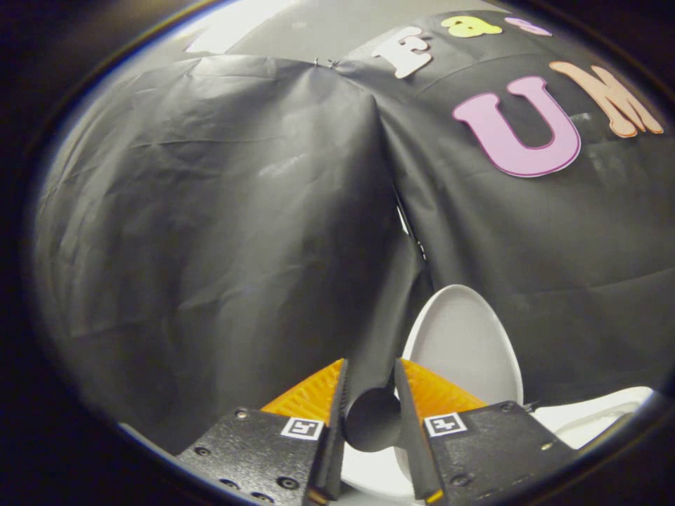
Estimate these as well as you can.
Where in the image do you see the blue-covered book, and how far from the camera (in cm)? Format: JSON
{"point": null, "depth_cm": null}
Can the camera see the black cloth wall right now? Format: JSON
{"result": true}
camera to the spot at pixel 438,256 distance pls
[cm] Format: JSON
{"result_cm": 51.7}
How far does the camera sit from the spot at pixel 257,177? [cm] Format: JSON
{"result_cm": 49.1}
